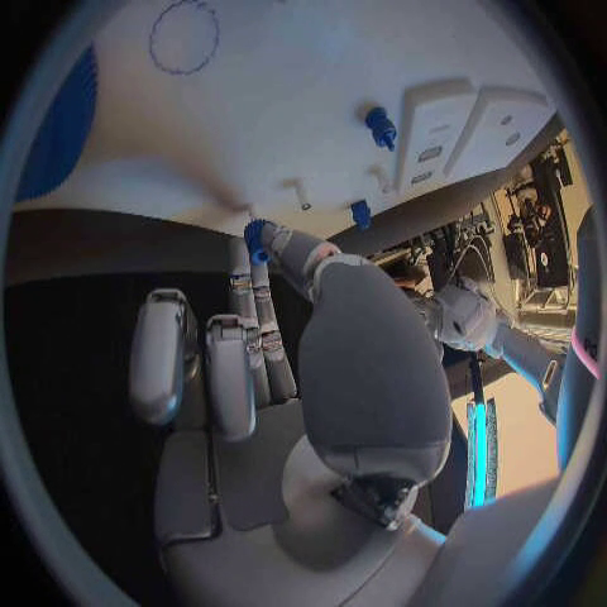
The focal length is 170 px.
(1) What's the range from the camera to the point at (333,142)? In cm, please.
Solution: Roughly 9.1 centimetres
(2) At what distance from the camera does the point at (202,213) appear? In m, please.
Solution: Roughly 0.110 metres
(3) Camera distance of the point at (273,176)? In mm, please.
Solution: Roughly 106 millimetres
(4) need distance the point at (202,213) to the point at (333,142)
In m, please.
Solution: Roughly 0.101 metres
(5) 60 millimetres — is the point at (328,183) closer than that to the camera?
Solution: No
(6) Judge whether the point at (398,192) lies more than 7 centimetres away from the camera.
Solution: Yes
